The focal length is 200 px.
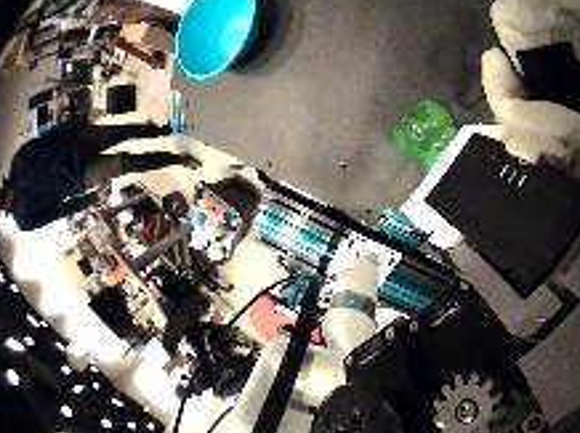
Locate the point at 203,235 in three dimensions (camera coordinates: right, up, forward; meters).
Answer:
(-0.702, -0.148, 1.627)

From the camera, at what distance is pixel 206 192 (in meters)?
1.54

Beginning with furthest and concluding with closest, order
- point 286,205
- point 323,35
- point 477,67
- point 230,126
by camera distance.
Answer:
point 286,205, point 230,126, point 323,35, point 477,67

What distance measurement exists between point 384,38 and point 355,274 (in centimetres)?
44.7

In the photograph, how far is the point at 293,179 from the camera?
39.2cm

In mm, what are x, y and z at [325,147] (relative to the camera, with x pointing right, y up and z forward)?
(58, 119, 335)

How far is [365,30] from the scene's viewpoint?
221 millimetres

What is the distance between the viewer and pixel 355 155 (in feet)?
1.03

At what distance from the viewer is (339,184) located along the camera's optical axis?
0.35 metres

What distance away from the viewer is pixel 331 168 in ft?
1.14

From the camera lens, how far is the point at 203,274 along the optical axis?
290.0cm

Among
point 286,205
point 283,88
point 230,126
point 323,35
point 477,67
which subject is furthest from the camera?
point 286,205

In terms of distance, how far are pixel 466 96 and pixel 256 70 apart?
0.36 meters

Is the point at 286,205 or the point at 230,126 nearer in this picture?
the point at 230,126

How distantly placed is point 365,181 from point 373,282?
224mm

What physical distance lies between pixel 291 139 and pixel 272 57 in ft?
0.52

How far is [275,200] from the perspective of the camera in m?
0.53

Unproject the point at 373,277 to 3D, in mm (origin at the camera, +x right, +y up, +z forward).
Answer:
(180, -137, 413)

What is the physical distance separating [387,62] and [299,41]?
0.15 meters

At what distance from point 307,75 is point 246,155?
200 millimetres

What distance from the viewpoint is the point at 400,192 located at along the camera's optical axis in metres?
0.30

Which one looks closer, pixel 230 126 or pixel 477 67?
pixel 477 67

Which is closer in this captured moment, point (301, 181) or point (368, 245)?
point (301, 181)
